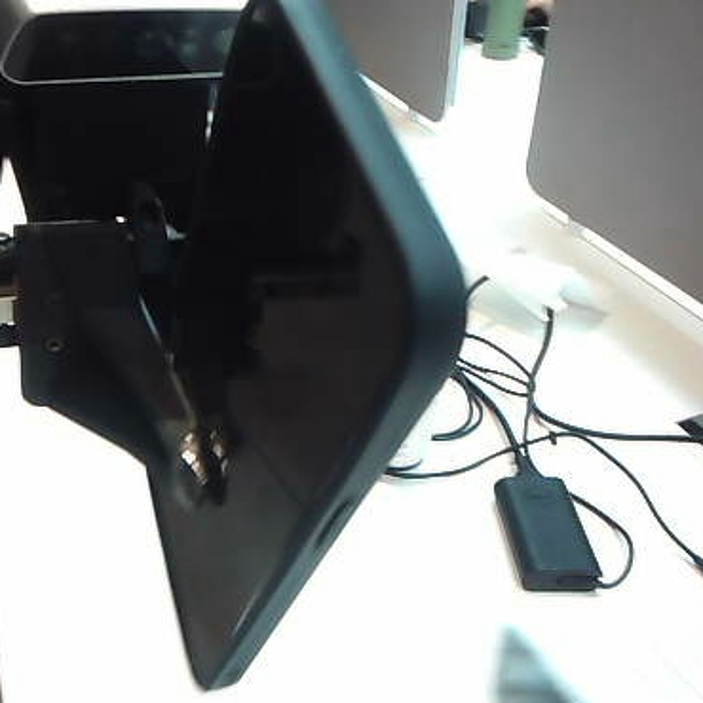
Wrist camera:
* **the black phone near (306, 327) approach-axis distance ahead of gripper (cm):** 6.3
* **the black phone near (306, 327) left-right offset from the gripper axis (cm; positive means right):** 1.2
